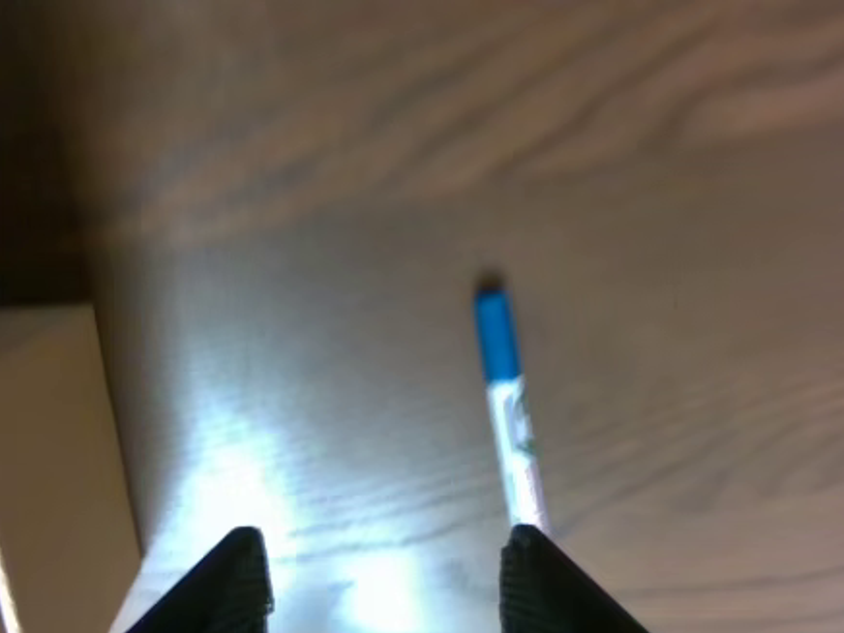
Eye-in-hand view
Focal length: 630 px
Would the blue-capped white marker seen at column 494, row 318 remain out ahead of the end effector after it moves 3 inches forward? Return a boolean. true
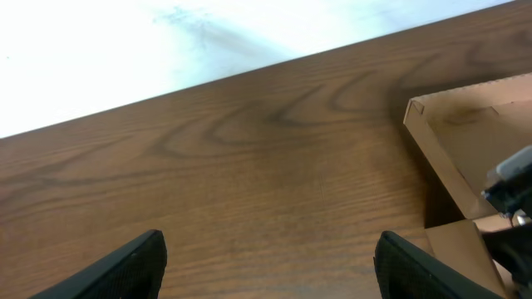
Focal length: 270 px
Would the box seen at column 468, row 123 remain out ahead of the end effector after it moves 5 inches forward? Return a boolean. true
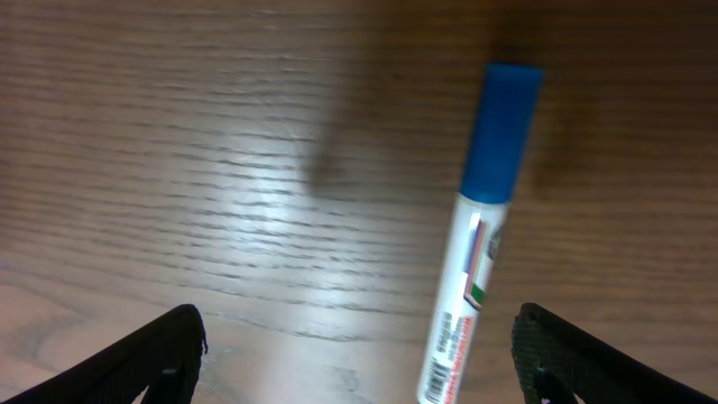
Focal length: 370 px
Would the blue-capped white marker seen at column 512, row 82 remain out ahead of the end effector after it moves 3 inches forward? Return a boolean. false
